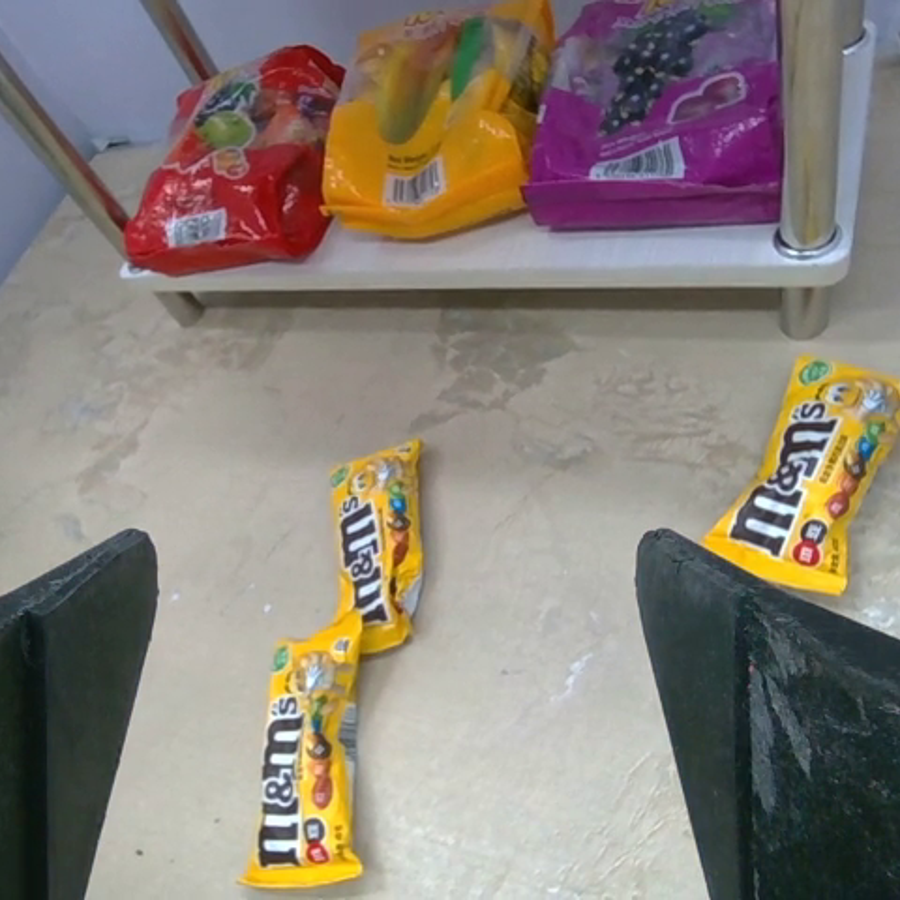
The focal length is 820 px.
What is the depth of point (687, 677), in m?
0.124
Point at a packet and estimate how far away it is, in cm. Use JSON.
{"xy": [779, 535], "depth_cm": 37.5}
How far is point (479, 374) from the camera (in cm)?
52.1
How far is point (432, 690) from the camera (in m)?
0.417
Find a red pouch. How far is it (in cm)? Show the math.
Position in the image: (233, 195)
Edge pixels: (222, 267), (243, 67)
Size in pixels = sqrt((243 - 222)^2 + (267 - 67)^2) = 201 px
Actual size ≈ 13.7 cm
Distance from the camera = focal length * actual size / size in pixels = 820 * 13.7 / 201 = 55.9 cm
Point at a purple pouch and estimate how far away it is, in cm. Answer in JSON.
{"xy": [657, 141], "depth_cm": 41.3}
